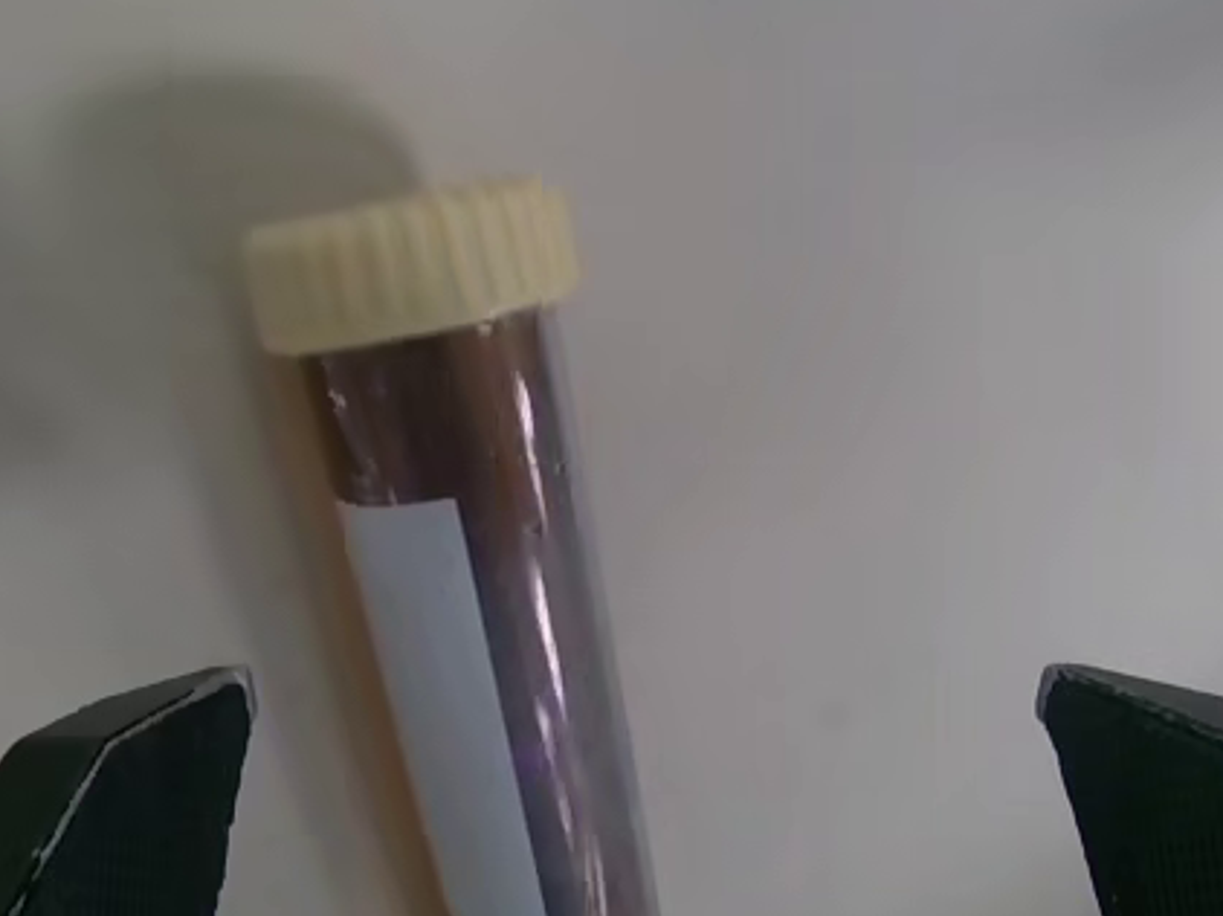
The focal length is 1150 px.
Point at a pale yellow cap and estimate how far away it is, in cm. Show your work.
Position in the image: (447, 256)
Endpoints: (399, 202), (426, 336)
Span in the image = sqrt((426 - 399)**2 + (336 - 202)**2) = 137 px
Actual span ~ 1.4 cm
Depth = focal length * actual span / span in the image = 1150 * 1.4 / 137 = 11.8 cm
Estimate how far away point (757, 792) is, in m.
0.193
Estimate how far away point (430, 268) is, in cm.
11.9
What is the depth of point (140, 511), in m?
0.137
